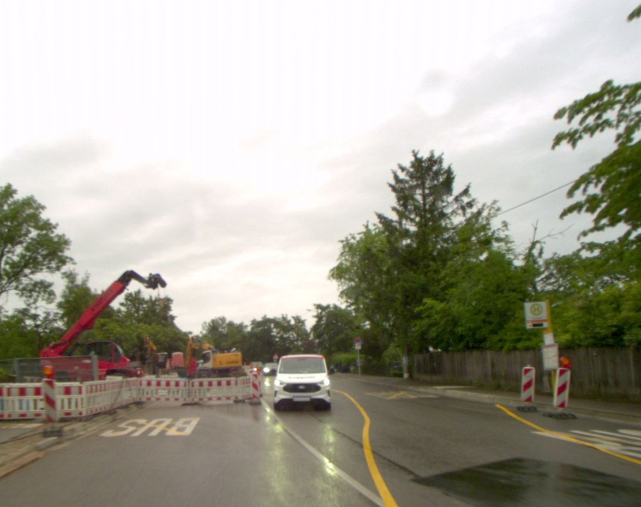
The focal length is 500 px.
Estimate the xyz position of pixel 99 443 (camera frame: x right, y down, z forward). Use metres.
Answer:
(-5.05, 4.23, 10.07)

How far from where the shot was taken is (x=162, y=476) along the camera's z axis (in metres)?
6.93

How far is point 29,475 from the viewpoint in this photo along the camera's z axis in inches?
269

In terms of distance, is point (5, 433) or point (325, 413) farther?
point (325, 413)

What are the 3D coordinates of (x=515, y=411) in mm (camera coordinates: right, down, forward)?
(5892, 4904, 15976)

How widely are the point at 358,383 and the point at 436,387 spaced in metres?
8.00

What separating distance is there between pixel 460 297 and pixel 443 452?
16.2 meters

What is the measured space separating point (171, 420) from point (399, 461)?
8649 millimetres

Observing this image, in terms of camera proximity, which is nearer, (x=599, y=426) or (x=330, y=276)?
(x=599, y=426)

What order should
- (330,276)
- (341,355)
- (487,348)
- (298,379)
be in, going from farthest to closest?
(341,355)
(330,276)
(487,348)
(298,379)

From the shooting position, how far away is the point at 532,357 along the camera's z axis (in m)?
20.6

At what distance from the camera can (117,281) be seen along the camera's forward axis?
24.9 metres

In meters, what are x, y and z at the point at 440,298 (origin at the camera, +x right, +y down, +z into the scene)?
(6.27, 2.65, 28.94)

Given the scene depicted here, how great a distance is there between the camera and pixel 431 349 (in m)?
32.2

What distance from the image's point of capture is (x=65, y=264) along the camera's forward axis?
136 ft

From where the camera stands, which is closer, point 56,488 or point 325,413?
point 56,488

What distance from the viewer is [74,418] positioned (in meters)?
12.3

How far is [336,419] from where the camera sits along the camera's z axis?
14.5 m

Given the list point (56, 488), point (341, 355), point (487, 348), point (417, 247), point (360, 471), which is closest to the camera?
point (56, 488)

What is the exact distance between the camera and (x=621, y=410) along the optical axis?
14.3 metres

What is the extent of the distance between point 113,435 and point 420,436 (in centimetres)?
757

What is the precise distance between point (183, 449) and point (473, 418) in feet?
28.4

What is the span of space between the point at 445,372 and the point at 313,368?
1178 centimetres
